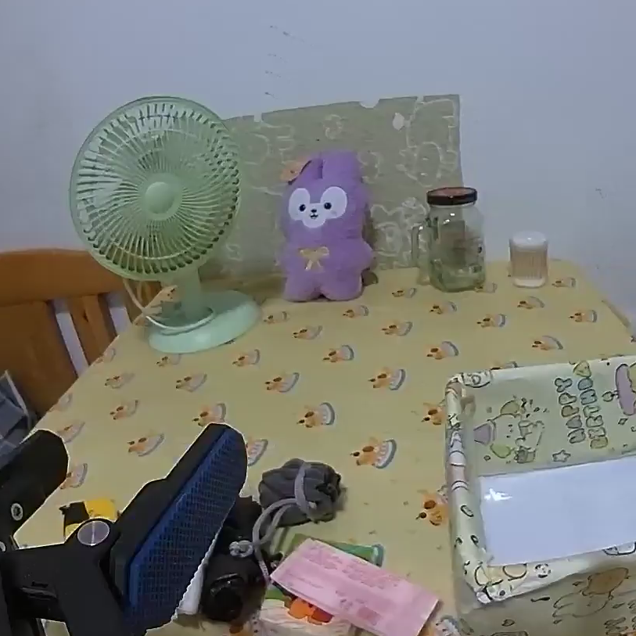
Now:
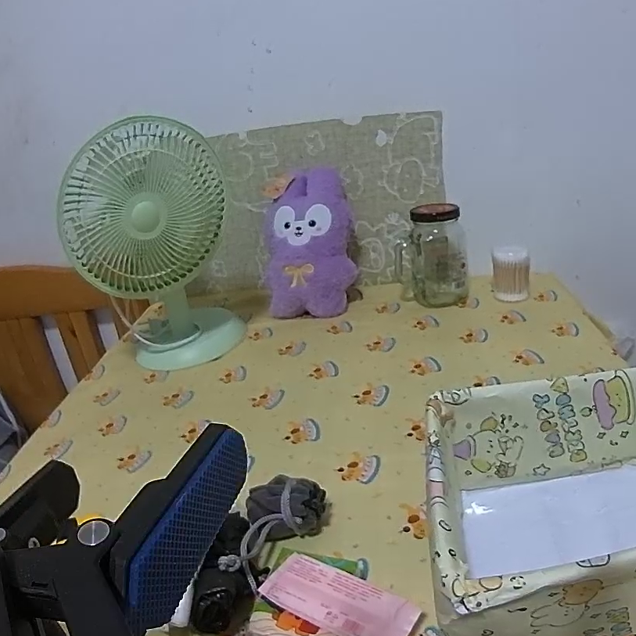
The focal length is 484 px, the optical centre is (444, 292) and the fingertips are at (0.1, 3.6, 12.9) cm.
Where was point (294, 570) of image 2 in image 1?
[309, 556]
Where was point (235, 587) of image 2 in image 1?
[247, 574]
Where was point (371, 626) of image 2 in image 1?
[387, 614]
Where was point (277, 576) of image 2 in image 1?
[291, 563]
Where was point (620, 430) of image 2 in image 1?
out of view
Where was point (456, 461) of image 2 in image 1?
[476, 445]
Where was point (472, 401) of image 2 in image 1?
[494, 384]
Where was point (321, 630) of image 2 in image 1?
[335, 618]
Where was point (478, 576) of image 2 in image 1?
[502, 564]
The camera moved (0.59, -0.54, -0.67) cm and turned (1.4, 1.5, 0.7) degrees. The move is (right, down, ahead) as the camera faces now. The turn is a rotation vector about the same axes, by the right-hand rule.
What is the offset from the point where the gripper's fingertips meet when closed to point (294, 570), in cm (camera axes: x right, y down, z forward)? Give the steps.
Same point in image 1: (309, 556)
Lens distortion: too large to triangulate
Depth by eye ≈ 25.1 cm
Right of the camera ≈ -9.2 cm
Down from the camera ≈ 17.1 cm
Offset = (right, down, depth) − fingertips = (-9.2, 17.1, 25.1) − (0.1, 3.6, 12.9) = (-9.3, 13.5, 12.2) cm
Would the fingertips close on that exact spot? no
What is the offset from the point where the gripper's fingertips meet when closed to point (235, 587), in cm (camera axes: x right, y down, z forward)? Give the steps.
Same point in image 1: (247, 574)
Lens distortion: too large to triangulate
Depth by eye ≈ 23.2 cm
Right of the camera ≈ -12.6 cm
Down from the camera ≈ 17.8 cm
Offset = (right, down, depth) − fingertips = (-12.6, 17.8, 23.2) − (0.1, 3.6, 12.9) = (-12.7, 14.2, 10.3) cm
Would the fingertips close on that exact spot? no
